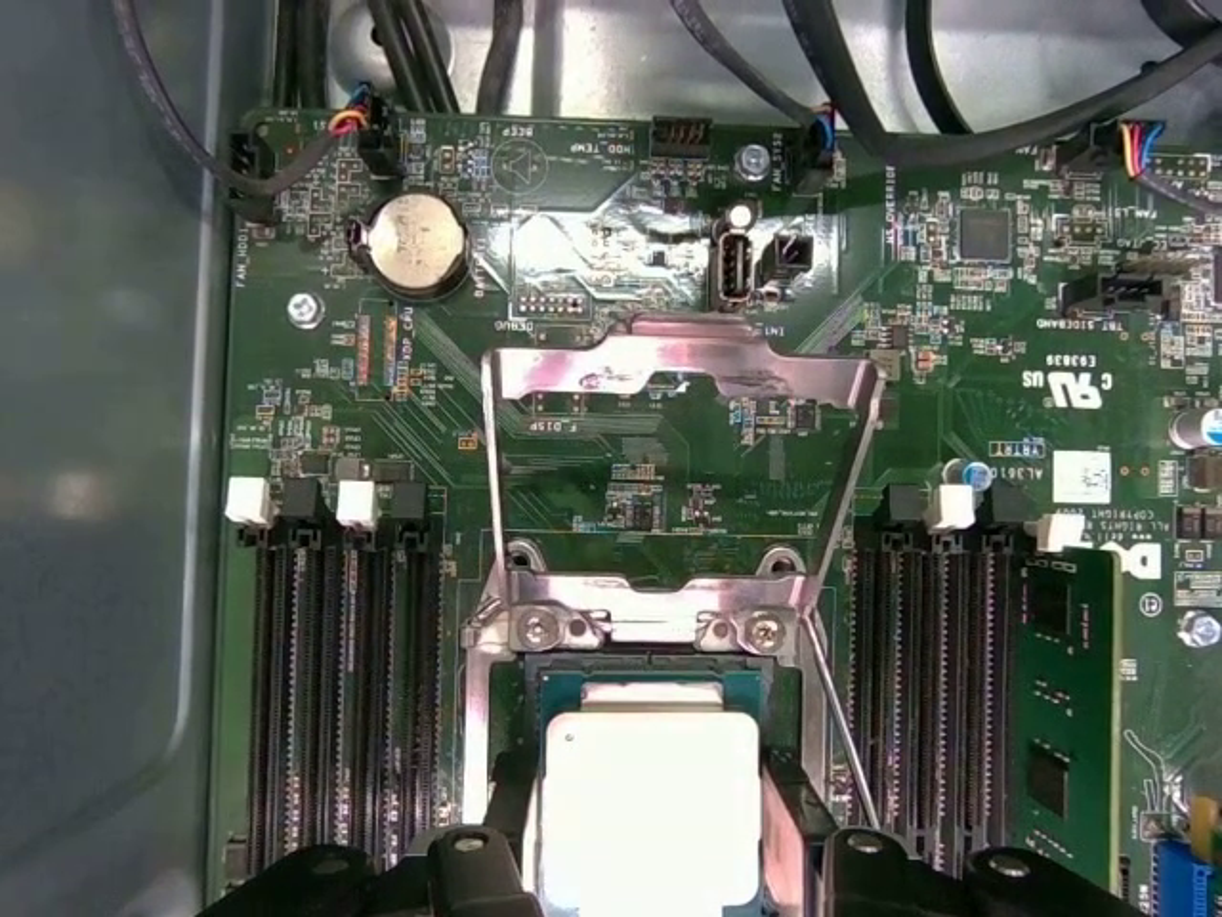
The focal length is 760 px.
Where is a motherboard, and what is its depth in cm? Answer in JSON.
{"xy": [1024, 631], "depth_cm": 15.3}
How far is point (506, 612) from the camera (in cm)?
15.6
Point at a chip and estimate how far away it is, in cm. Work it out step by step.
Pixel: (986, 239)
Edge pixels: (959, 234), (1011, 234)
Size in the image = 1011 - 959 = 52 px
Actual size: about 1.2 cm
Depth = focal length * actual size / size in the image = 760 * 1.2 / 52 = 17.5 cm
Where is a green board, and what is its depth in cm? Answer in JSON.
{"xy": [663, 486], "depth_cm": 16.1}
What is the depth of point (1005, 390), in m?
0.16
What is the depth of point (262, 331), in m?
0.16
